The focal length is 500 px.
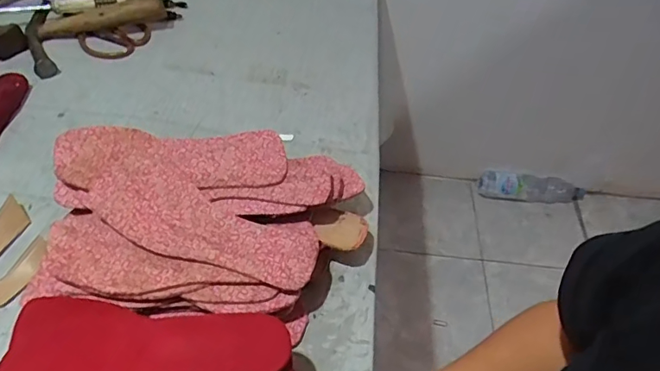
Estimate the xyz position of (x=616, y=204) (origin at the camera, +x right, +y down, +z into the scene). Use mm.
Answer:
(963, 62, 1674)

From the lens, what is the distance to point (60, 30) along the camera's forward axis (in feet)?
2.412

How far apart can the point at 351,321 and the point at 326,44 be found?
1.799 ft

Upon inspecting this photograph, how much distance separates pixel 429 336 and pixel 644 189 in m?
0.940

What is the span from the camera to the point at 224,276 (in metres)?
0.490

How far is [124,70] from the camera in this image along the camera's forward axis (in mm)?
728

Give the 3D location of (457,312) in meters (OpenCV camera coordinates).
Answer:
(0.354, 0.354, 1.384)

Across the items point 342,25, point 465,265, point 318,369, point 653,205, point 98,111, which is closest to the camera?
point 318,369

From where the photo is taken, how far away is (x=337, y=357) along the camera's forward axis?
0.502 metres

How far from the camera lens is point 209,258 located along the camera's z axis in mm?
493

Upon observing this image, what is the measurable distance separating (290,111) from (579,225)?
4.060ft

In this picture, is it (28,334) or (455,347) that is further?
(455,347)

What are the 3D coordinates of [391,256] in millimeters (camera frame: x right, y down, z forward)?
(182, 210, 1468)

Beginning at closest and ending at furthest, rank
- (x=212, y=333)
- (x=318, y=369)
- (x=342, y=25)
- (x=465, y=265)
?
(x=212, y=333)
(x=318, y=369)
(x=342, y=25)
(x=465, y=265)

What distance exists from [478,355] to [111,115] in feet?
1.835

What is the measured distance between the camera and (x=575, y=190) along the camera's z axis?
1599 mm

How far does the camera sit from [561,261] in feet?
4.901

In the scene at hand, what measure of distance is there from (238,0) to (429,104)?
0.595 m

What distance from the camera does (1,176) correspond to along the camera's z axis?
0.607m

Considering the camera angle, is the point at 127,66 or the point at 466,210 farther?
the point at 466,210

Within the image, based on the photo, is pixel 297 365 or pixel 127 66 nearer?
pixel 297 365

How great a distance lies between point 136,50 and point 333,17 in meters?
0.330

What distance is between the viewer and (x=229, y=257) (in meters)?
0.495
